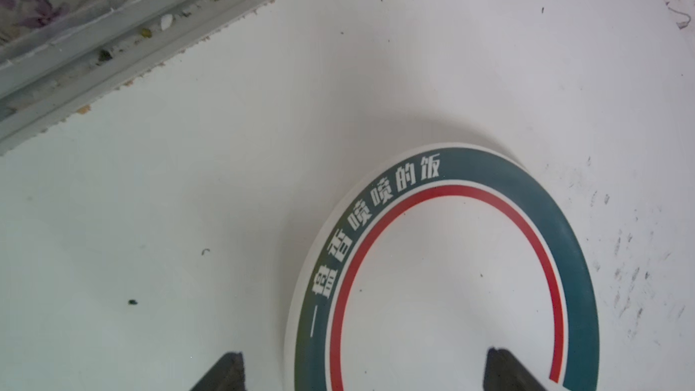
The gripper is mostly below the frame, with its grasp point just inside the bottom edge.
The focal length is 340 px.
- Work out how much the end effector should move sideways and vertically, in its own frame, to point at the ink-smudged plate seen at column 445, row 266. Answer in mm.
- 45mm right, 36mm down.
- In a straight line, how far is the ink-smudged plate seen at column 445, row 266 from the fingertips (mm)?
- 101mm.
